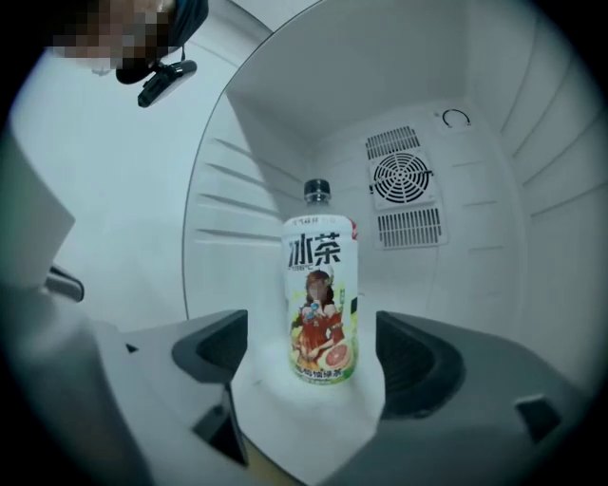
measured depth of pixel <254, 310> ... 0.18 m
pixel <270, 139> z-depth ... 0.21 m
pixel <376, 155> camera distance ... 0.21 m
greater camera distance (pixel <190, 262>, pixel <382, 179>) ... pixel <382, 179>
